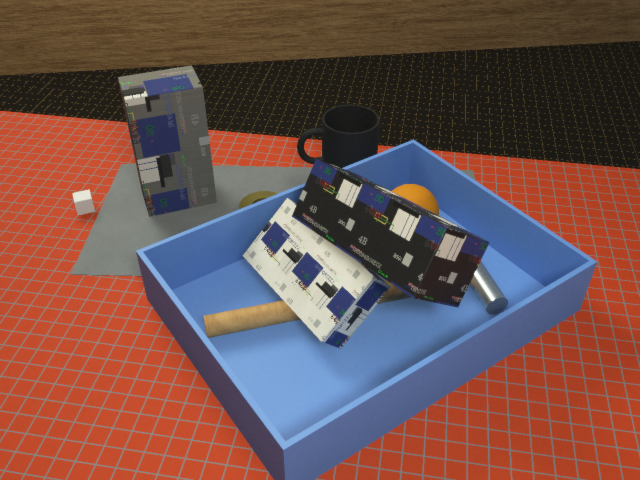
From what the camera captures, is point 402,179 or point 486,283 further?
point 402,179

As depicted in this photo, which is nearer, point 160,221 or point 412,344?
point 412,344

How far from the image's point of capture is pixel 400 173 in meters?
0.925

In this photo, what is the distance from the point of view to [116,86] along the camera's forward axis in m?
3.026

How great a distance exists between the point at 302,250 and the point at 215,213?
0.680 feet

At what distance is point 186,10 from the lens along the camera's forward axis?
3.021 meters

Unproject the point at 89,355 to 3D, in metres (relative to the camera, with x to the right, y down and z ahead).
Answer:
(-0.247, 0.124, 0.721)

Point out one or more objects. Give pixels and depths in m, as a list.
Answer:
- box [169, 138]: 0.840 m

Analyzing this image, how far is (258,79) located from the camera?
10.100 feet

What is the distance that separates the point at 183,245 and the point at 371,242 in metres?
0.227

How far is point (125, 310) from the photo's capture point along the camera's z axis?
0.772m

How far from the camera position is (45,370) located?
706mm

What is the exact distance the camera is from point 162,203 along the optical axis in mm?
895

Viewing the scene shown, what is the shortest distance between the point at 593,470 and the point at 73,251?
64.0cm

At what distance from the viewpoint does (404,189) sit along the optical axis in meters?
0.824

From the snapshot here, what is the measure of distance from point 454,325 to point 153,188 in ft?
1.379

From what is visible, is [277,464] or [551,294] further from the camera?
[551,294]

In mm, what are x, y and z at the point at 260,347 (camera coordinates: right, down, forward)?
(-64, 116, 725)
